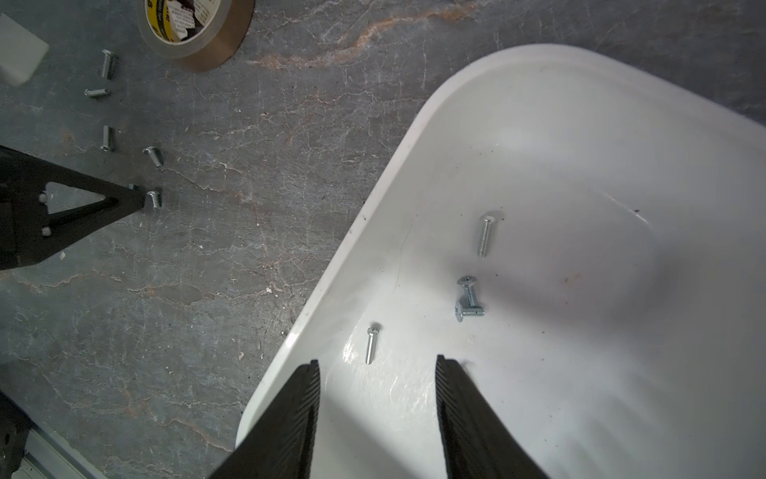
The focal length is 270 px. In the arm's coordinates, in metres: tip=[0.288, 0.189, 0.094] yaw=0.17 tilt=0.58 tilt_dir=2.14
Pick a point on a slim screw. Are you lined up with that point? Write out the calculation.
Slim screw: at (371, 330)
Going straight down, the gripper lands at: (409, 324)
Error right in the image ~ -0.025 m
Error up in the image ~ -0.005 m
Image right, in the arm's axes = (cos(yaw), sin(yaw)) = (cos(0.17), sin(0.17)) = (0.986, 0.169)
Image up, in the arm's axes = (-sin(yaw), cos(yaw)) = (-0.169, 0.986)
Move = error right * image right + error up * image up = -0.025 * (0.986, 0.169) + (-0.005) * (-0.169, 0.986) = (-0.024, -0.009) m
Goal = tip + move = (0.288, 0.189) + (-0.024, -0.009) = (0.264, 0.180) m
Distance to move = sqrt((-0.024)**2 + (-0.009)**2) = 0.026 m
Lined up (within 0.02 m)? 0.026 >= 0.02, so no
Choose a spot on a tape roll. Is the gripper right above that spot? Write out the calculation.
Tape roll: at (206, 48)
Going straight down, the gripper lands at: (409, 324)
Error right in the image ~ -0.156 m
Error up in the image ~ 0.187 m
Image right, in the arm's axes = (cos(yaw), sin(yaw)) = (cos(0.17), sin(0.17)) = (0.986, 0.169)
Image up, in the arm's axes = (-sin(yaw), cos(yaw)) = (-0.169, 0.986)
Move = error right * image right + error up * image up = -0.156 * (0.986, 0.169) + 0.187 * (-0.169, 0.986) = (-0.185, 0.158) m
Goal = tip + move = (0.288, 0.189) + (-0.185, 0.158) = (0.103, 0.347) m
Distance to move = sqrt((-0.185)**2 + 0.158**2) = 0.243 m
Lined up (within 0.02 m)? 0.243 >= 0.02, so no
